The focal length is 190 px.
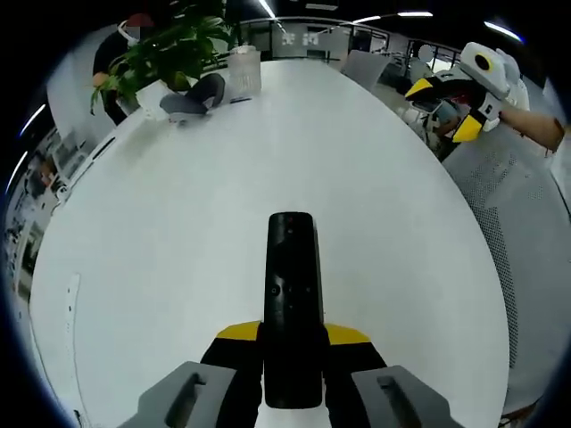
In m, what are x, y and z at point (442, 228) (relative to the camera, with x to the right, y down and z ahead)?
(0.164, -0.002, 0.166)

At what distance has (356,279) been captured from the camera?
0.141 metres

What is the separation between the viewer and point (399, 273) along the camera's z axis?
0.142 metres

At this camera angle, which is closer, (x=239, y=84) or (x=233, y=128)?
(x=233, y=128)

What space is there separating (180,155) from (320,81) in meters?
0.500

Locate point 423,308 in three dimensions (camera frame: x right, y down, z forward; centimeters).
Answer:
(10.8, 6.7, 12.3)

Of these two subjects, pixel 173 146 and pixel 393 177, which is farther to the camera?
pixel 173 146

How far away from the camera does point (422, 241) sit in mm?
158

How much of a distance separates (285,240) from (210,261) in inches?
2.87

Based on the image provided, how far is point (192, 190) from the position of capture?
19.7 cm

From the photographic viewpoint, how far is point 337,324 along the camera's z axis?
4.85 inches

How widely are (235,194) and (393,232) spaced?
0.163 metres

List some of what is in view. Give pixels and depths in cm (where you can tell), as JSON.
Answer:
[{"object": "clear container", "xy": [246, 71]}, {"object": "long black remote control", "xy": [291, 303], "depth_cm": 10.9}]

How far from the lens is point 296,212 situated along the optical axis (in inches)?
5.57

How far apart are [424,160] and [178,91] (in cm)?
54.6

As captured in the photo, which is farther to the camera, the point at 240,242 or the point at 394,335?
the point at 240,242

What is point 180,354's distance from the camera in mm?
105

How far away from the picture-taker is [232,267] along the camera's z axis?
14.7 cm
